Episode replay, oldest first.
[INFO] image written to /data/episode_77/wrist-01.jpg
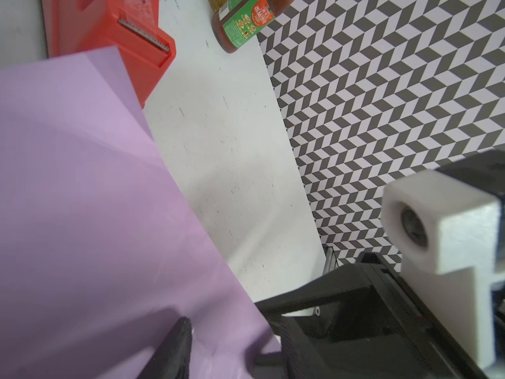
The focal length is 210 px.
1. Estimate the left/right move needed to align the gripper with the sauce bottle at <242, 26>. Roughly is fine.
Right: 3cm.
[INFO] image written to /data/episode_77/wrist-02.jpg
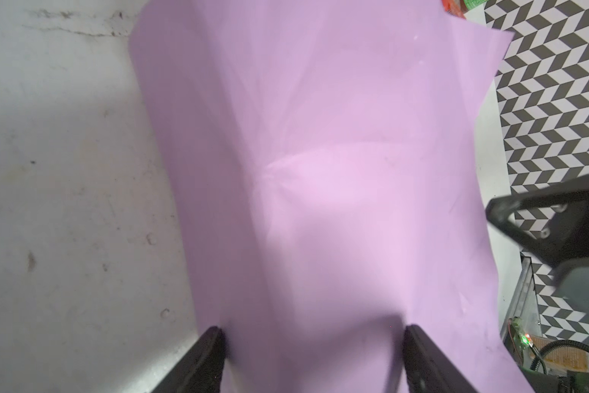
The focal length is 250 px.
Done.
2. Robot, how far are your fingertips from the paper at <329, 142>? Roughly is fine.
7cm.
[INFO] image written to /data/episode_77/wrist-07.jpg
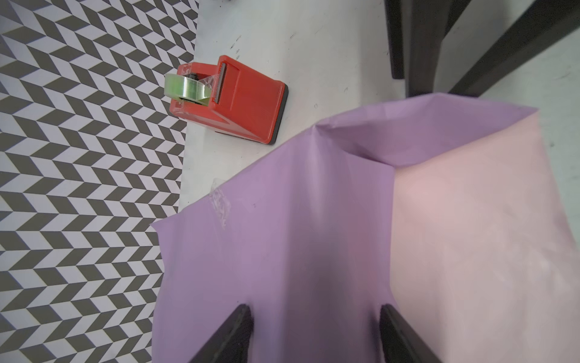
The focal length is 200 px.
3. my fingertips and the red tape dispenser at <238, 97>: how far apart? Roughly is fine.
18cm.
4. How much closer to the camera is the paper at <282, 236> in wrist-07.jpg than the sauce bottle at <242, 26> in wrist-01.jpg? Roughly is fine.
23cm.
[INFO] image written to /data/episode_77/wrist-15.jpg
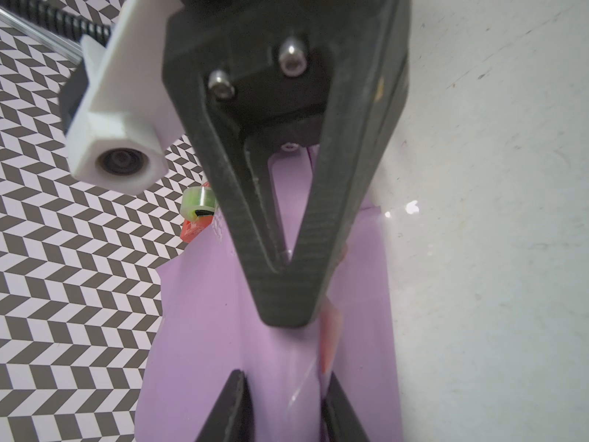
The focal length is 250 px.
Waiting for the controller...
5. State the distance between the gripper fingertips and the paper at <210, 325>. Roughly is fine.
7cm.
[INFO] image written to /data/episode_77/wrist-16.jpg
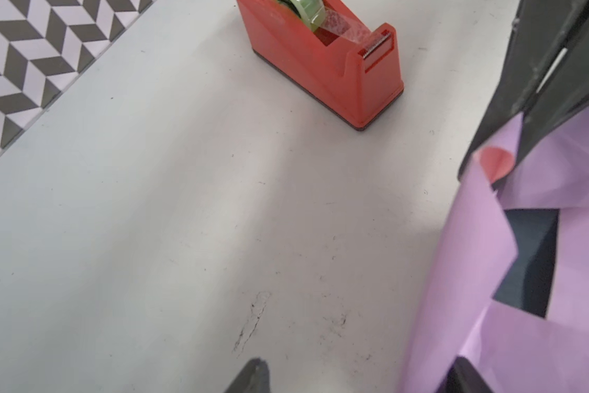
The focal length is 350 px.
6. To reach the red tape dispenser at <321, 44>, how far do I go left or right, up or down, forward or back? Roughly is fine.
Left: 1cm, then up: 4cm, then forward: 22cm.
